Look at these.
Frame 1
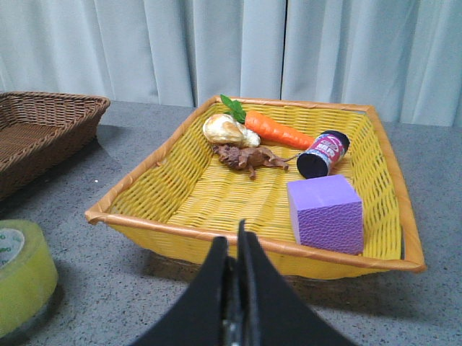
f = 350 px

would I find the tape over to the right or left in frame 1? Left
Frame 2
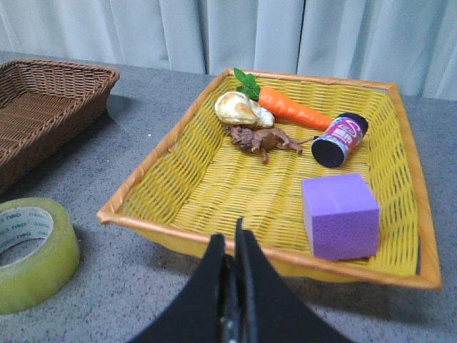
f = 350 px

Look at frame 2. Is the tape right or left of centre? Left
